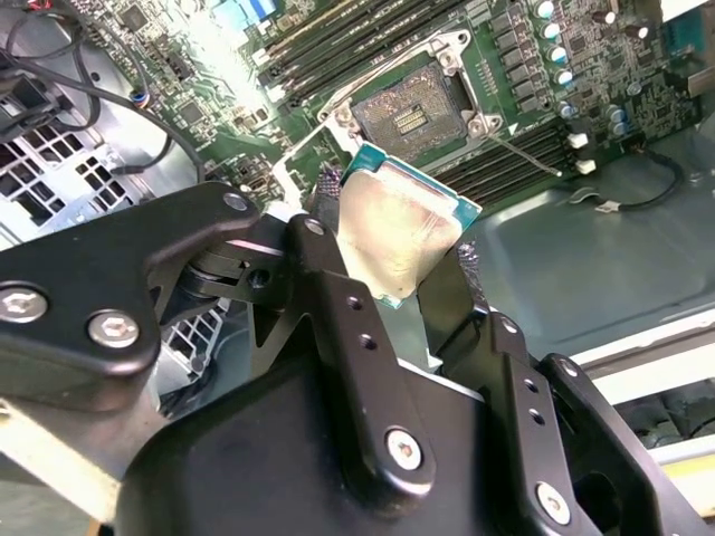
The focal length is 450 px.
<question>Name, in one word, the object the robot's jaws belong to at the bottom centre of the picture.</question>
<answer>Gripper</answer>
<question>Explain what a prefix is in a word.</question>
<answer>A prefix is a group of letters added to the start of a word to change its meaning.</answer>
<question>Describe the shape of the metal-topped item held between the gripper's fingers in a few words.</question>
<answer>Flat and roughly square.</answer>
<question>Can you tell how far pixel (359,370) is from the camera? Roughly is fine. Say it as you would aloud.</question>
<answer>three inches</answer>
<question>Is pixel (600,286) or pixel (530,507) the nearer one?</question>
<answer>pixel (530,507)</answer>
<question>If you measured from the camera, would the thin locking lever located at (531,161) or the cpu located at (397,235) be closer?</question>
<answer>the cpu</answer>
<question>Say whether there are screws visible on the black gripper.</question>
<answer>Yes, there are several screws on the black gripper.</answer>
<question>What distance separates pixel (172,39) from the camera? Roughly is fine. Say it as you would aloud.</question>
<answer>ten inches</answer>
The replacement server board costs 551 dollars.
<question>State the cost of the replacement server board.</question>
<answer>The replacement server board costs 551 dollars.</answer>
